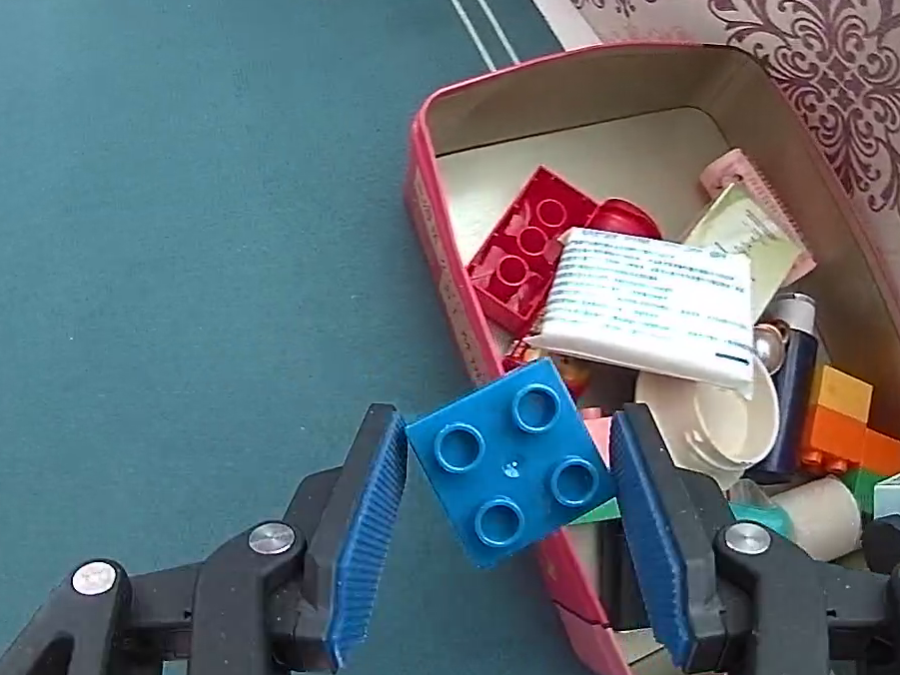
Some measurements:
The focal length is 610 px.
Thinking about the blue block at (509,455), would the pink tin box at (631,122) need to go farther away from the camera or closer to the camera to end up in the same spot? closer
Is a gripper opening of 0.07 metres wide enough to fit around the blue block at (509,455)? yes
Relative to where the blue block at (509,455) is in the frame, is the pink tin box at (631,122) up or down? up
